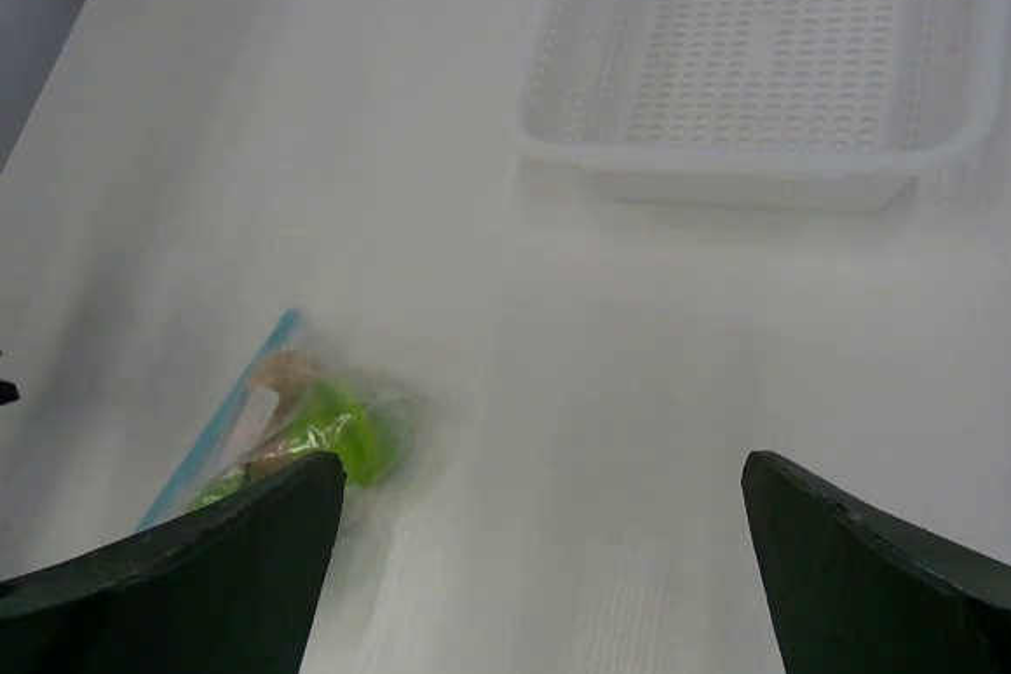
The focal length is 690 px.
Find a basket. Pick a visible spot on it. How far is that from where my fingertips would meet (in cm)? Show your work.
Where the fingertips would meet: at (540, 462), depth ≈ 14.9 cm
Basket: at (804, 77), depth ≈ 47.4 cm
Ahead = object depth - fingertip depth = 47.4 - 14.9 = 32.5 cm
Right of the fingertips ≈ 17.6 cm
Down from the fingertips ≈ -22.5 cm
Total distance = √(ahead² + right² + down²) = √(32.5² + 17.6² + (-22.5)²) = 43.3 cm
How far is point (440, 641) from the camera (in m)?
0.42
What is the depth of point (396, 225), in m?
0.54
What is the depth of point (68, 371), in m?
0.59
